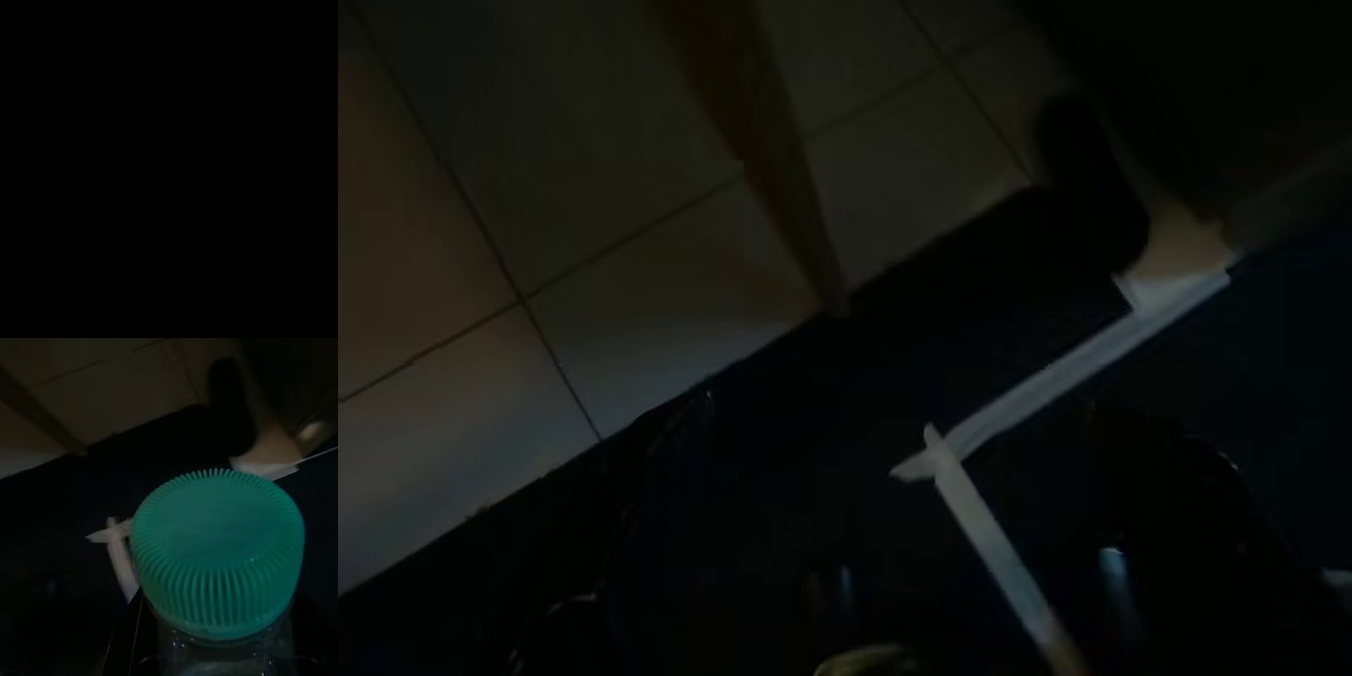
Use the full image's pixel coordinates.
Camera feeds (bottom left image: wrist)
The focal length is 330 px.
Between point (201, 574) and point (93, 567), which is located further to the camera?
point (93, 567)

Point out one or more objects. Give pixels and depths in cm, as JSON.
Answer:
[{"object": "ribbed green cap", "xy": [217, 552], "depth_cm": 6.3}]

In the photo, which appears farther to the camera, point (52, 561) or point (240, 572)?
point (52, 561)

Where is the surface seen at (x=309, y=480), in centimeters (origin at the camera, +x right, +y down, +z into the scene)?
(27.1, -5.1, 60.5)

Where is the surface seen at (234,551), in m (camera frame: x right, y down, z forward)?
(0.013, 0.009, 0.063)

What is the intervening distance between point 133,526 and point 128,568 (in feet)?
1.845

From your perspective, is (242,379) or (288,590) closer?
(288,590)

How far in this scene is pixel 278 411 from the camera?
59.8 cm

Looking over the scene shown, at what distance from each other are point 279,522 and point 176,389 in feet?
2.083

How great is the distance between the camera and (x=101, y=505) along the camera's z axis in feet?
2.099

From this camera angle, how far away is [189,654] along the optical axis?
7.0 centimetres

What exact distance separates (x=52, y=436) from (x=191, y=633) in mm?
555

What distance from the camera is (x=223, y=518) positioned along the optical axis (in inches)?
2.69

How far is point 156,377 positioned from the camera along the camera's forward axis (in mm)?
660

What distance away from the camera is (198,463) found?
63.0cm

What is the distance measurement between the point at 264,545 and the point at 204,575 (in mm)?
14

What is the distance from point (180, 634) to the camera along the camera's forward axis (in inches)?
2.68

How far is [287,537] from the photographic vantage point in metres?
0.066
